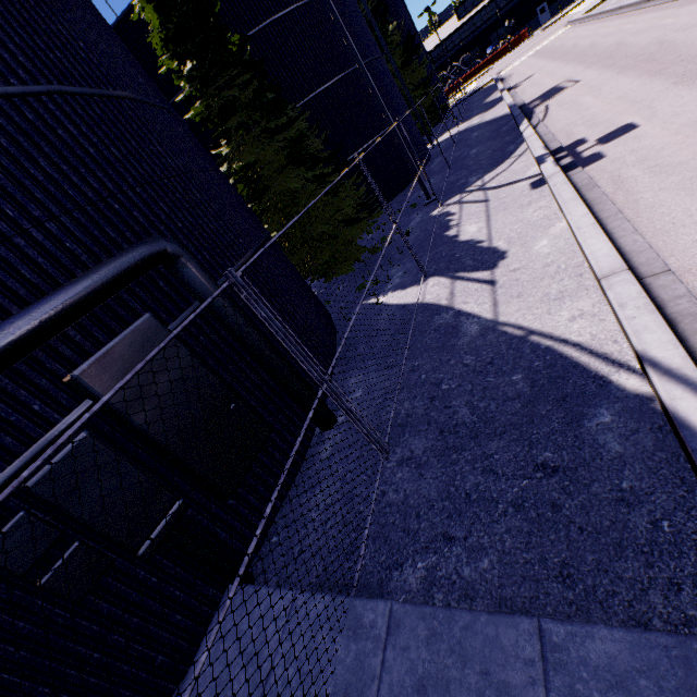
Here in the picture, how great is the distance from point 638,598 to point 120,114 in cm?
842

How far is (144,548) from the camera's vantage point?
3.70 metres

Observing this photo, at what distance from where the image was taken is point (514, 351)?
5.39 metres

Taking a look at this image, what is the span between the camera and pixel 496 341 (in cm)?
581

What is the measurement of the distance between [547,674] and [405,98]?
111 ft

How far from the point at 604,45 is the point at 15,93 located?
24725mm

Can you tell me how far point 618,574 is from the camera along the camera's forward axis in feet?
9.16

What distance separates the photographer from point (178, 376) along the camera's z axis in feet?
14.2

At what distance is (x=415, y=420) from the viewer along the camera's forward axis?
16.5 ft

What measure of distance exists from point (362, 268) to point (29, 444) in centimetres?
1048

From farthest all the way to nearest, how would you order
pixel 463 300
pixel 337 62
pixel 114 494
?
1. pixel 337 62
2. pixel 463 300
3. pixel 114 494

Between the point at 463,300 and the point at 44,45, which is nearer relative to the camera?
the point at 44,45

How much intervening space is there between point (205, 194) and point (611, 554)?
7.56m

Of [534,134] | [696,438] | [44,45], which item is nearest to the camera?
[696,438]

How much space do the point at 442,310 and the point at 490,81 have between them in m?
42.9

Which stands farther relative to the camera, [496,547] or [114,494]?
[114,494]

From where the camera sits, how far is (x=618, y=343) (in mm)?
4418

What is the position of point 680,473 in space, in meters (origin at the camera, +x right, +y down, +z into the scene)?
(2.92, 1.10, 3.07)

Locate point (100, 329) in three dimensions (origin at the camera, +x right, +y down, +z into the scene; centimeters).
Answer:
(-289, -22, 407)

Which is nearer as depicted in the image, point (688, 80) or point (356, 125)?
point (688, 80)

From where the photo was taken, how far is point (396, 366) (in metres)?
6.39

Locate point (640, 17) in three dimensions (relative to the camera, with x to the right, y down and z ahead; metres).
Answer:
(14.57, -16.46, 17.36)

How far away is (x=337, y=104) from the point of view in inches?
661
